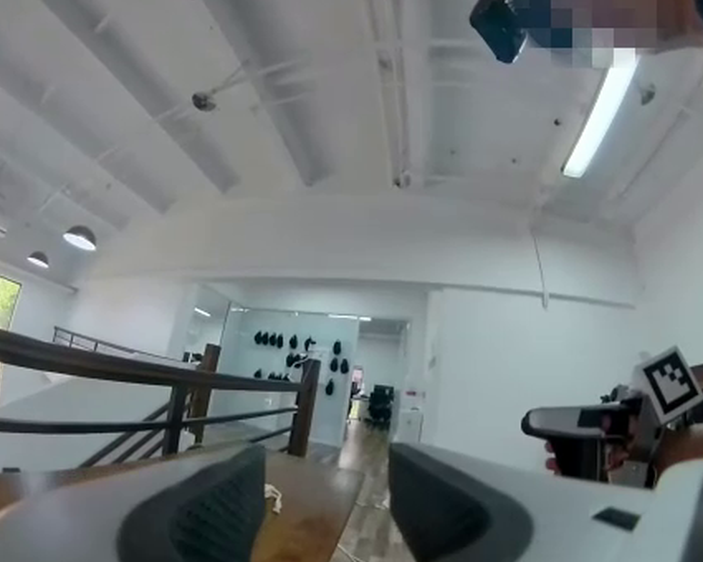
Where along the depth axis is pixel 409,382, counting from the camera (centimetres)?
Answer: Approximately 328.0 cm.
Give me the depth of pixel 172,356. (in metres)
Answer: Approximately 3.101 m.
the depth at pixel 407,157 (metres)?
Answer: Approximately 2.589 m.
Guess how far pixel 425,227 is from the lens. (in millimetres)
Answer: Approximately 2732 mm.
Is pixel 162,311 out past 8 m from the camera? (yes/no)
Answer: No.
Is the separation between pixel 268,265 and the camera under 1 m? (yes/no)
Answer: No.
